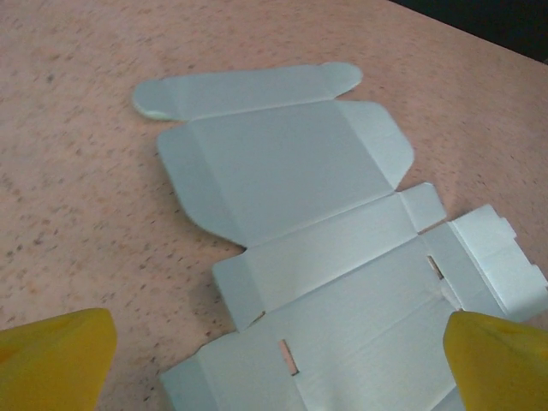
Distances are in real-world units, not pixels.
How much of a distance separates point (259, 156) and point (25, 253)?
0.502 feet

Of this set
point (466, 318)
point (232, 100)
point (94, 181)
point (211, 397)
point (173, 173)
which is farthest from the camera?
point (232, 100)

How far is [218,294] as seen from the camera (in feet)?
0.637

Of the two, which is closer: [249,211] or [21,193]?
[21,193]

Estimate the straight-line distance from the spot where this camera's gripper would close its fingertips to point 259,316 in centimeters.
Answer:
11.0

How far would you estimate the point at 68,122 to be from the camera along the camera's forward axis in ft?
0.670

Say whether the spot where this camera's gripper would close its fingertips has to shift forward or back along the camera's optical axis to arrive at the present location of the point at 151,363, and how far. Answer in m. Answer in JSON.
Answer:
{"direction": "forward", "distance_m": 0.074}

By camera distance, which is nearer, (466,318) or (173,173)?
(466,318)

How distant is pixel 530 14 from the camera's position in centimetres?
46.1

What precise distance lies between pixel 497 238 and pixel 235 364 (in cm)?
27.0

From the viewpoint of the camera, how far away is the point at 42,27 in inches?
8.89

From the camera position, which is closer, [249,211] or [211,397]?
[211,397]

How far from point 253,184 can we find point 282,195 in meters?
0.023

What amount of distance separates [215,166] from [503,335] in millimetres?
189

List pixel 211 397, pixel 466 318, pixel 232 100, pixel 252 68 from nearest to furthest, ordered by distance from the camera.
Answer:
1. pixel 466 318
2. pixel 211 397
3. pixel 232 100
4. pixel 252 68

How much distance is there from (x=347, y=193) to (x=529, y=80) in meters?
0.431

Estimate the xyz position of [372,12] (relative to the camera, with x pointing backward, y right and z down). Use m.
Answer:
(-0.401, 0.120, -0.234)

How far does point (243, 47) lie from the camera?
0.291m

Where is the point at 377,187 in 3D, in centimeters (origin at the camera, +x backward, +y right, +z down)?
(-27.9, 8.6, -1.5)

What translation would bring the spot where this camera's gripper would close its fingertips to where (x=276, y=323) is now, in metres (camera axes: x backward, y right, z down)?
(-0.107, 0.001, 0.037)

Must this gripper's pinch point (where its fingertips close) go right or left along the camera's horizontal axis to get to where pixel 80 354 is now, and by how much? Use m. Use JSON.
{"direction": "left", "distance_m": 0.048}

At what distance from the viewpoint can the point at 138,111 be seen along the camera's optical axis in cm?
22.5

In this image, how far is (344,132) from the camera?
292mm

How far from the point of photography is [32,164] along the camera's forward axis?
0.612 ft

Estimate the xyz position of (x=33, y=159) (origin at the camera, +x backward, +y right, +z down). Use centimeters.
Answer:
(-18.8, -13.7, -2.6)

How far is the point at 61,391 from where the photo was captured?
7.3 centimetres

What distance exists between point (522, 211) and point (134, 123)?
1.234ft
